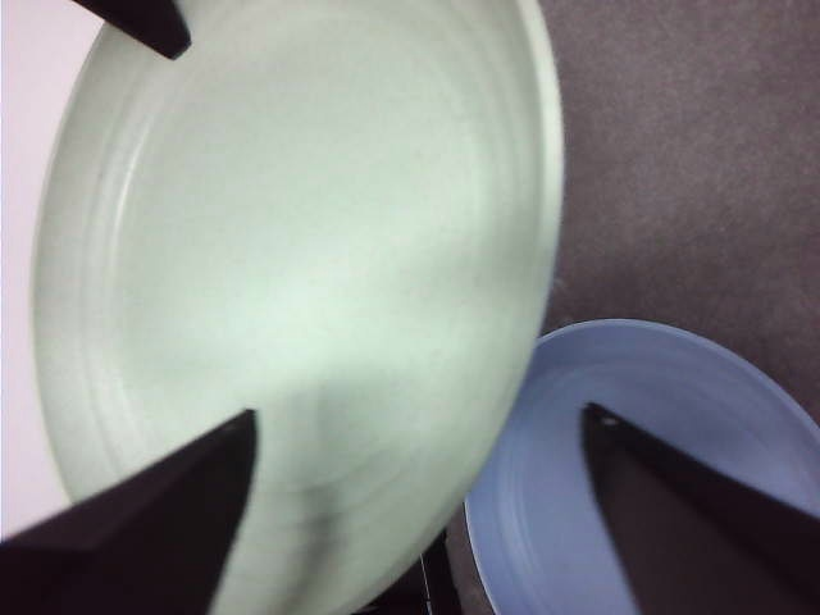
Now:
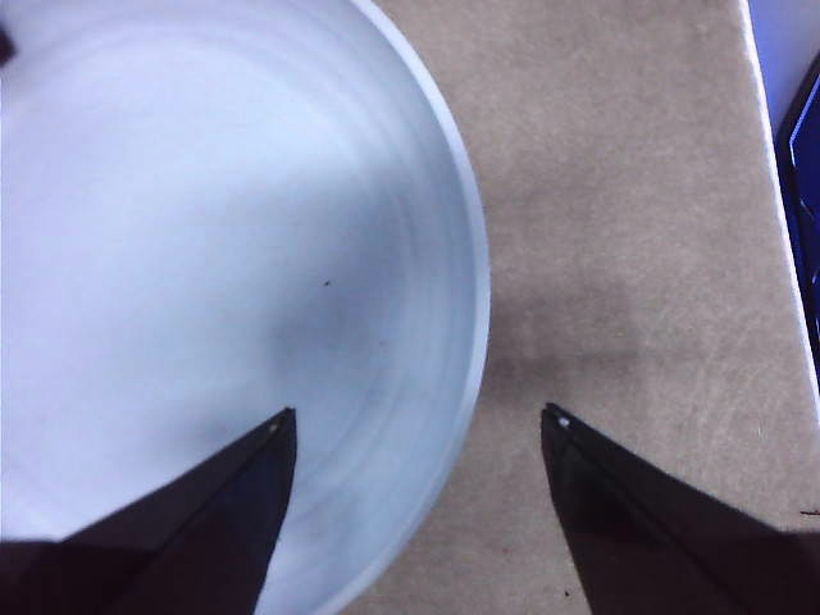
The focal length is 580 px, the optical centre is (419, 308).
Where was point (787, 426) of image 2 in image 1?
out of view
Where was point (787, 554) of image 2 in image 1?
on the gripper
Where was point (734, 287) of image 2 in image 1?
out of view
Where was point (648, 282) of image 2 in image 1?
out of view
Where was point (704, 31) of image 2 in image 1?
out of view
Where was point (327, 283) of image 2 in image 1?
moved
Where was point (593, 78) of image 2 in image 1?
out of view
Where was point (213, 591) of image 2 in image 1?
on the gripper
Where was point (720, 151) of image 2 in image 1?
out of view
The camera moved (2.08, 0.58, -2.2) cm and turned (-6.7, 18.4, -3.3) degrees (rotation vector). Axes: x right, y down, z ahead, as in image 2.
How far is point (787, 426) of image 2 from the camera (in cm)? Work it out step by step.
In image 1: out of view, so can't triangulate
Depth by eye ~ 24.1 cm
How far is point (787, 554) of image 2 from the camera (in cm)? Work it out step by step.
In image 1: it moves with the camera, so can't triangulate
Depth by eye ~ 5.8 cm
